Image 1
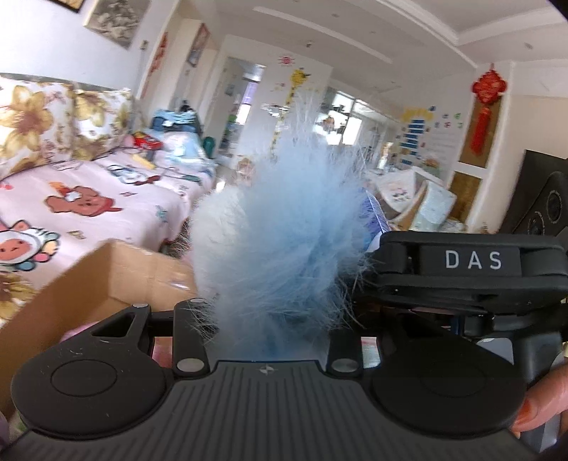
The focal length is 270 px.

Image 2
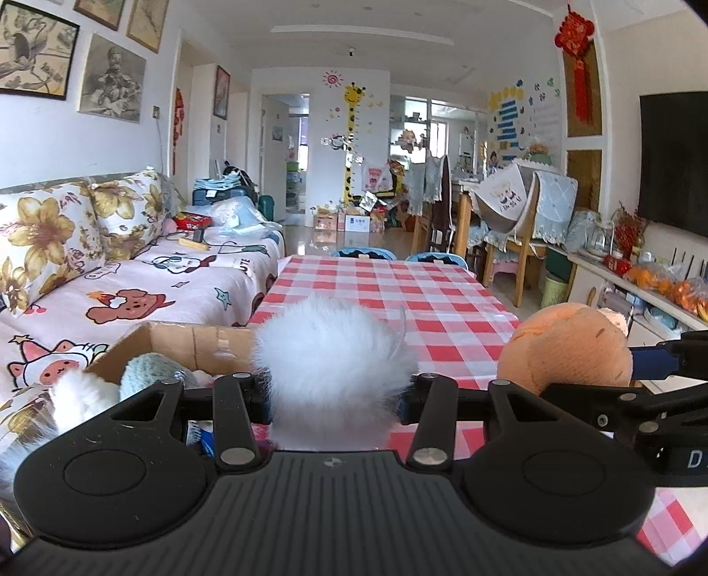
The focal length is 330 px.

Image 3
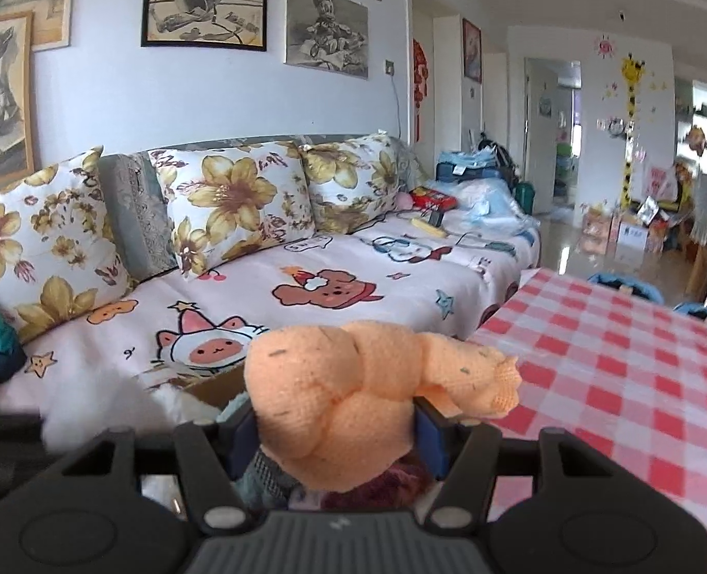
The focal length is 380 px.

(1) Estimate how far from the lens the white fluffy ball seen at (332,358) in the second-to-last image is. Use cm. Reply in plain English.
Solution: About 11.3 centimetres from the camera.
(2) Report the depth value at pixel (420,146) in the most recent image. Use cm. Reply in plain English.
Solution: That's 257.4 centimetres.
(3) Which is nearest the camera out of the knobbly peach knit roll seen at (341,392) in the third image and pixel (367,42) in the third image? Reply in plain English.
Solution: The knobbly peach knit roll seen at (341,392) in the third image is closer to the camera.
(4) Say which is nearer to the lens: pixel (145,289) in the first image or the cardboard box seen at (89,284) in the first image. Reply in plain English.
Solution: the cardboard box seen at (89,284) in the first image
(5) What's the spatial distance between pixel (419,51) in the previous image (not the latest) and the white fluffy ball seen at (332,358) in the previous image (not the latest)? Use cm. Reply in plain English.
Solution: About 365.8 centimetres apart.
